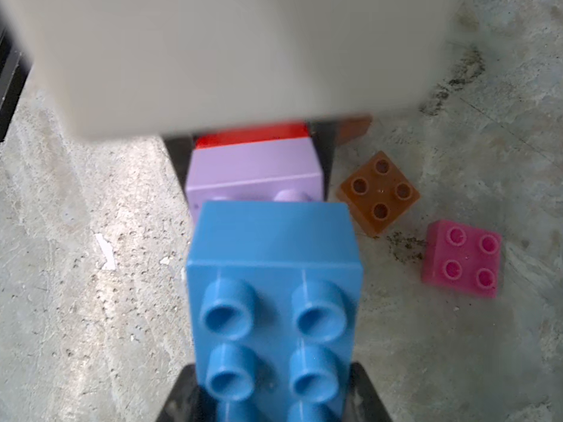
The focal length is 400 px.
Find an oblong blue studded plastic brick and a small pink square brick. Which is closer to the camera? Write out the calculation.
Oblong blue studded plastic brick: at (316, 300), depth ≈ 7.4 cm
Small pink square brick: at (463, 250), depth ≈ 20.3 cm
Comparison: 7.4 < 20.3
Closer to the camera: oblong blue studded plastic brick
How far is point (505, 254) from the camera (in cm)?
21.9
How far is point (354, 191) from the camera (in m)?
0.214
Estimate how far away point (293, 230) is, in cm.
8.4
